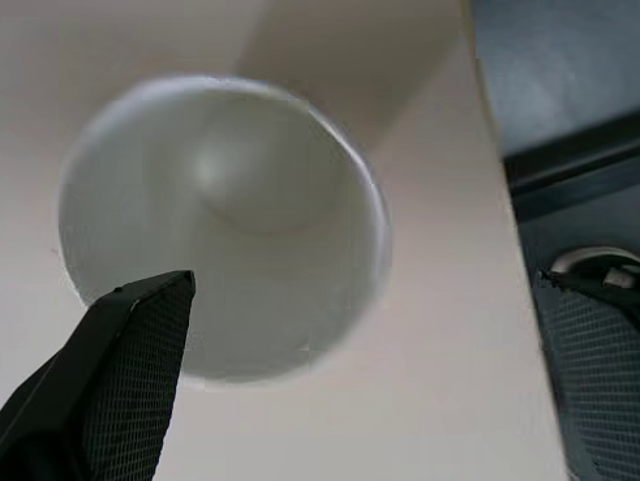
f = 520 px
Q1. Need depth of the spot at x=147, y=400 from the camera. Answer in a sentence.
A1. The camera is separated from the spot at x=147, y=400 by 7.7 cm.

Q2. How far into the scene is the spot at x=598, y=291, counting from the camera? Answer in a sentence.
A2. Seen from the camera, the spot at x=598, y=291 lies at a depth of 8.6 cm.

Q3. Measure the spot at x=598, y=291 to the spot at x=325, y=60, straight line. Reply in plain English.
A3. Straight-line distance, the spot at x=598, y=291 to the spot at x=325, y=60: 14.0 cm.

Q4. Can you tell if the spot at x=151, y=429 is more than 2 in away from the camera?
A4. Yes.

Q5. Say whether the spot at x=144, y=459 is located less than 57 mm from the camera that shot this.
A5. No.

